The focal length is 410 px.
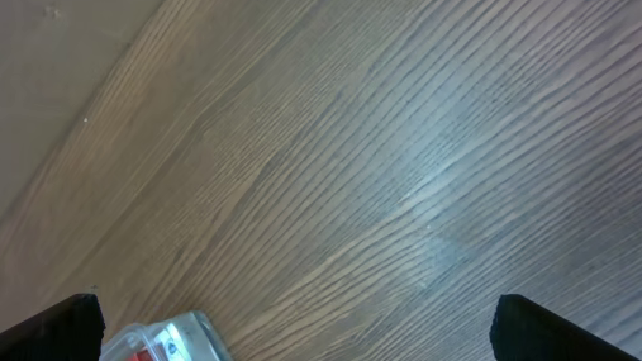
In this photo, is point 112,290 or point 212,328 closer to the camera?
point 212,328

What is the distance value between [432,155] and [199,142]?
0.264 m

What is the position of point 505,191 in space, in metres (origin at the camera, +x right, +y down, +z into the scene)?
(0.154, 0.009, 0.357)

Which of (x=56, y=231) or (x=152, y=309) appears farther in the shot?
(x=56, y=231)

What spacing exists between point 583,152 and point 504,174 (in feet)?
0.190

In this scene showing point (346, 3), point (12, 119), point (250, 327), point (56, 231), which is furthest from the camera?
point (56, 231)

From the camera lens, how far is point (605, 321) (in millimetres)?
334

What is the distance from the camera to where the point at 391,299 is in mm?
396

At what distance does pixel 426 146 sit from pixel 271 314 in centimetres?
24.0

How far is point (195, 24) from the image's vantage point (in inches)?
18.63

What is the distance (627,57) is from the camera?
12.67 inches

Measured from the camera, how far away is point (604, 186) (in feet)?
1.084

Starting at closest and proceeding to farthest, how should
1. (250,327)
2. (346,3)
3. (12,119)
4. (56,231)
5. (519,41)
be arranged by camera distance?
(519,41) → (346,3) → (250,327) → (12,119) → (56,231)

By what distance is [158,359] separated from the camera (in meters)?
0.416

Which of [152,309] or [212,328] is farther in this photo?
[152,309]

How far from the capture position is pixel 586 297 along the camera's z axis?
33.8cm

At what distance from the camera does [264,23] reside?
0.438m

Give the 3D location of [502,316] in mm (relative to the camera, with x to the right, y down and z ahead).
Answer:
(40, 30, 94)

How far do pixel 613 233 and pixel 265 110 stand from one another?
0.326 meters

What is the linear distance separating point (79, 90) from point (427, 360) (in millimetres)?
526

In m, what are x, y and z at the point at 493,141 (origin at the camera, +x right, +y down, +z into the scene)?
(0.146, -0.034, 0.359)

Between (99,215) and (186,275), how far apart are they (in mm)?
166

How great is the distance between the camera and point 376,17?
1.286ft
